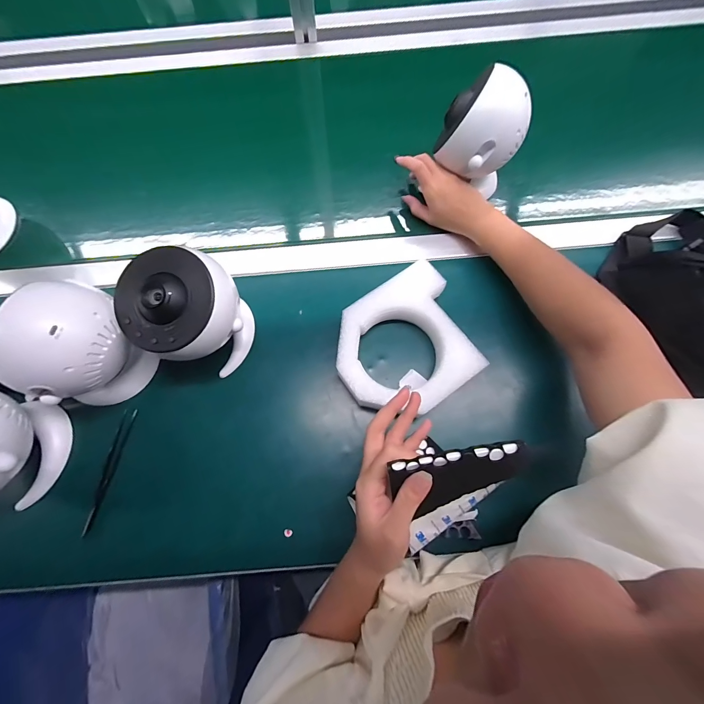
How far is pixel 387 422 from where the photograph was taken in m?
0.279

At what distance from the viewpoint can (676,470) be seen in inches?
8.20

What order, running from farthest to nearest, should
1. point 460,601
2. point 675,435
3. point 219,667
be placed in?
point 219,667
point 460,601
point 675,435

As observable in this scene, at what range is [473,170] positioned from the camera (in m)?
0.401

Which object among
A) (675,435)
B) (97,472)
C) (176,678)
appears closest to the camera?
(675,435)

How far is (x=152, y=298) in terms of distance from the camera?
301 mm

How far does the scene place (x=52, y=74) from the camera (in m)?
0.919

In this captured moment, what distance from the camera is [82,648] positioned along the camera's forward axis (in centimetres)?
63.5

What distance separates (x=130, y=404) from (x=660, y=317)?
63.0 centimetres

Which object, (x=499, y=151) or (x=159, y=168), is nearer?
(x=499, y=151)

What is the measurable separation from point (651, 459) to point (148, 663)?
94.6 cm

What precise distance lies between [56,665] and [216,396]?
0.673 metres

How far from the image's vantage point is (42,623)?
1.889 ft

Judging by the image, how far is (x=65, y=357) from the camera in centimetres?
29.0

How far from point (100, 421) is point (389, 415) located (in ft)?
1.113

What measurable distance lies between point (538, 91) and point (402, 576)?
2.037 m

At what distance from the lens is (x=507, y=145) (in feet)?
1.259

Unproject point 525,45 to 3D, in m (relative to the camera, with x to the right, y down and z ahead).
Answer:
(0.716, -1.268, 1.325)

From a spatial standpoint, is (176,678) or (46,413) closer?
(46,413)

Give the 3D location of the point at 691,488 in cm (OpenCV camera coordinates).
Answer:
(20.7, 8.3, 20.0)

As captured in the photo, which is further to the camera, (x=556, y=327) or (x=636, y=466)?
(x=556, y=327)

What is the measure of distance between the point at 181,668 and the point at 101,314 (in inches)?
30.00

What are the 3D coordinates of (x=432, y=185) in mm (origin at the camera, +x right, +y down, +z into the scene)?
(102, -213, 409)
